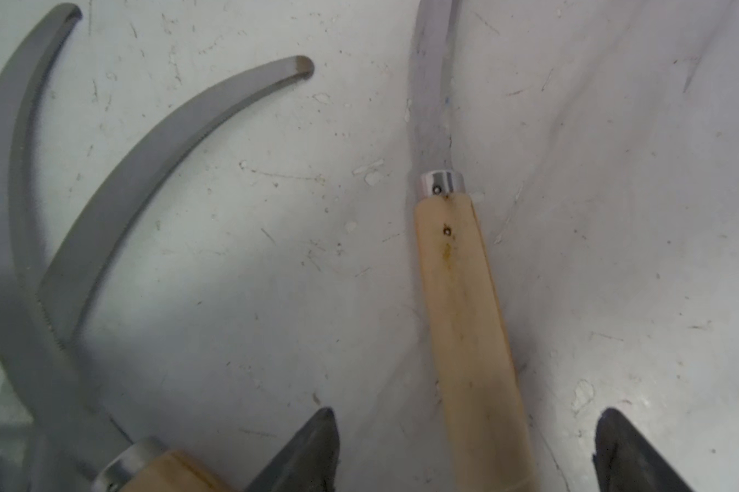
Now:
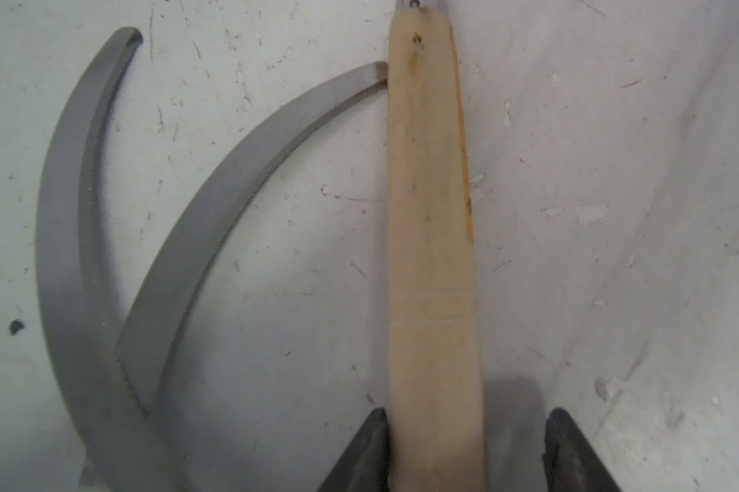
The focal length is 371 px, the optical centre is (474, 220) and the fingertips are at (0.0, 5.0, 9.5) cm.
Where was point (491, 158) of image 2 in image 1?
[391, 146]
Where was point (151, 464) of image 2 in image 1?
[65, 387]
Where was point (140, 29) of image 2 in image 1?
[80, 6]
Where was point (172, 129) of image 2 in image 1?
[105, 100]
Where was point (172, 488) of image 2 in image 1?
[82, 408]
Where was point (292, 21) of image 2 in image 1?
[225, 12]
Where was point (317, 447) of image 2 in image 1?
[219, 382]
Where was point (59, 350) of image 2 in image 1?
out of view
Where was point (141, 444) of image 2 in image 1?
[57, 371]
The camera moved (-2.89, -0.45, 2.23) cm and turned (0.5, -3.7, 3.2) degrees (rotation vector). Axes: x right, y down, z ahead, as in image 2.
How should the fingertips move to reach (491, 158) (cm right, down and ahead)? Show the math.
Same point in image 1: (391, 146)
Lens distortion: small
Corrected for the turn = (391, 146) rotated by (-0.5, 3.7, -3.2) degrees = (412, 154)
Disparity in x = 412 − 491 = -79 px
Pixels from centre = 412 − 474 = -62 px
Depth = (focal length × move right − pixels from centre × move ahead) / disparity = (371 × (-2.89) − (-62) × 2.23) / (-79) = (-1072.19 − (-138.26)) / (-79) = -933.93 / (-79) = 11.8 cm
Right of the camera ≈ 0.6 cm
Down from the camera ≈ -1.8 cm
From the fingertips = (right, down, depth) − fingertips = (0.6, -1.8, 11.8) − (0.0, 5.0, 9.5) = (0.6, -6.8, 2.3) cm
Would the fingertips close on that exact spot? no
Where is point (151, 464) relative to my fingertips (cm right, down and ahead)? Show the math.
Same point in image 1: (65, 387)
Lens distortion: small
Corrected for the turn = (65, 387) rotated by (-0.5, 3.7, -3.2) degrees = (122, 401)
Disparity in y = 401 − 464 = -63 px
Pixels from centre = 401 − 220 = 181 px
Depth = (focal length × move down − pixels from centre × move ahead) / disparity = (371 × (-0.45) − 181 × 2.23) / (-63) = (-166.95 − 403.63) / (-63) = -570.58 / (-63) = 9.1 cm
Right of the camera ≈ -7.9 cm
Down from the camera ≈ 5.6 cm
From the fingertips = (right, down, depth) − fingertips = (-7.9, 5.6, 9.1) − (0.0, 5.0, 9.5) = (-7.9, 0.6, -0.4) cm
Would the fingertips close on that exact spot? no
